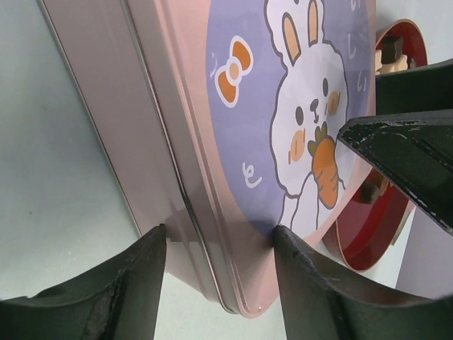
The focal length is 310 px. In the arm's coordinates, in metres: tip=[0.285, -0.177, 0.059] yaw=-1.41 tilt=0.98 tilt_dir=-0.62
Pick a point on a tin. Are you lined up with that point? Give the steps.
Tin: at (100, 120)
Going straight down, the gripper lands at: (219, 232)
Offset right in the picture ~ -0.036 m
Offset up in the picture ~ 0.052 m
Picture right, in the arm's axes = (cos(yaw), sin(yaw)) = (cos(-1.41), sin(-1.41)) = (0.160, -0.987)
Picture up, in the arm's axes = (-sin(yaw), cos(yaw)) = (0.987, 0.160)
Move = offset right * picture right + offset up * picture up = -0.036 * (0.160, -0.987) + 0.052 * (0.987, 0.160) = (0.046, 0.044) m
New position = tip + move = (0.285, -0.177) + (0.046, 0.044) = (0.331, -0.133) m
Length of the move = sqrt(0.046**2 + 0.044**2) = 0.064 m
Lined up (within 0.02 m)? 0.064 >= 0.02, so no
